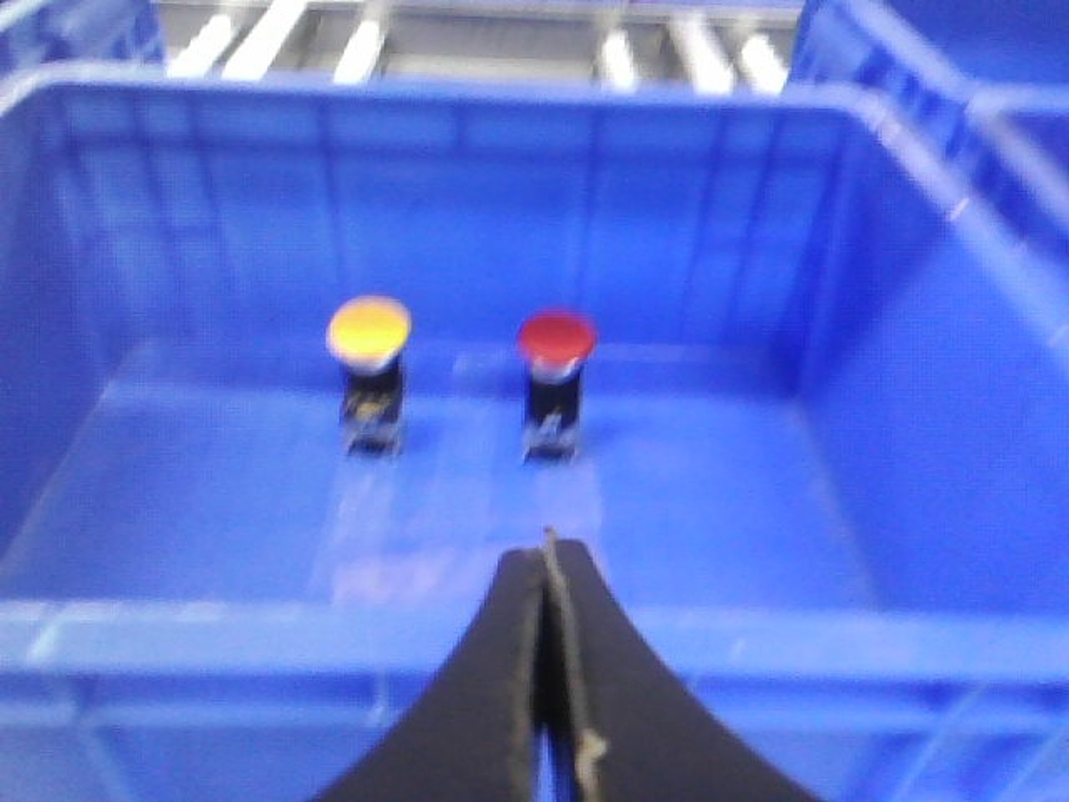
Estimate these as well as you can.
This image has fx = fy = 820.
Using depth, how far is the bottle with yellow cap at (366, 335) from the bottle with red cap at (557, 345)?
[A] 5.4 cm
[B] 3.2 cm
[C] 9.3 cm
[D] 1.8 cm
C
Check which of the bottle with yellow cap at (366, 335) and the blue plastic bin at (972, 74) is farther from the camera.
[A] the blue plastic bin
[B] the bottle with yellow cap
A
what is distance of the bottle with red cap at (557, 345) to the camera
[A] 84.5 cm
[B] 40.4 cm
B
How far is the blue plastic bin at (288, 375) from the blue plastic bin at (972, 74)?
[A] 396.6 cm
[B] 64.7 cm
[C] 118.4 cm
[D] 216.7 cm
B
